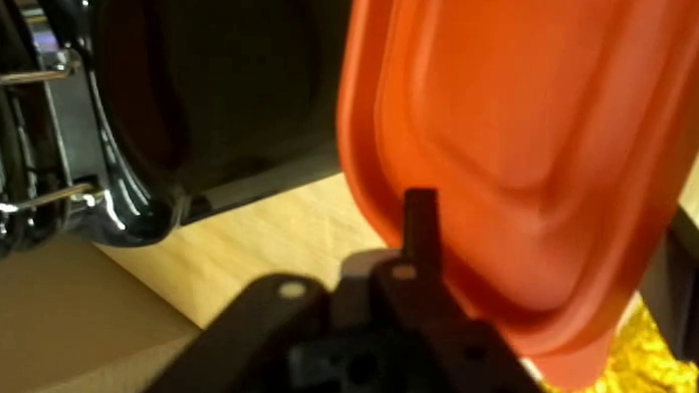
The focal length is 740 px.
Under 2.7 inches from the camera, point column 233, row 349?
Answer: nope
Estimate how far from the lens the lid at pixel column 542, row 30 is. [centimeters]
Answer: 17.1 centimeters
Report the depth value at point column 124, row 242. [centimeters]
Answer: 27.4 centimeters
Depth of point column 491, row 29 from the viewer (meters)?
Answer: 0.184 meters
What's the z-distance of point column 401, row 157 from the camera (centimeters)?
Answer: 21.1 centimeters
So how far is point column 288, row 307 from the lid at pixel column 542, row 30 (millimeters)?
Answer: 98 millimeters
